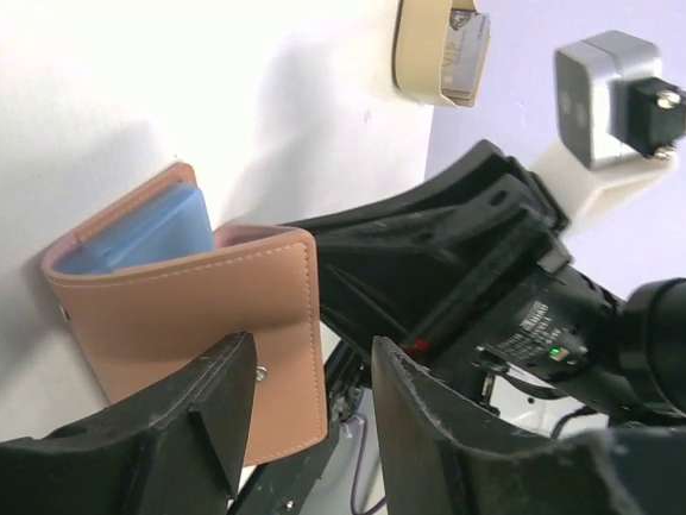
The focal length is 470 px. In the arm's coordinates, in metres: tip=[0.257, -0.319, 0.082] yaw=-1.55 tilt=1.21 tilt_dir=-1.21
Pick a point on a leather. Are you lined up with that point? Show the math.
Leather: at (144, 320)
Going straight down, the gripper lands at: (288, 334)
Error right in the image ≈ -0.026 m
Error up in the image ≈ 0.014 m
Image right, in the arm's axes = (cos(yaw), sin(yaw)) = (cos(-1.55), sin(-1.55)) = (0.021, -1.000)
Image up, in the arm's axes = (-sin(yaw), cos(yaw)) = (1.000, 0.021)
Move = error right × image right + error up × image up = -0.026 × (0.021, -1.000) + 0.014 × (1.000, 0.021) = (0.013, 0.026) m
Goal = tip + move = (0.257, -0.319) + (0.013, 0.026) = (0.270, -0.293) m
Length of the move = √(0.013² + 0.026²) = 0.029 m
Lined up (within 0.02 m)? 0.029 ≥ 0.02, so no
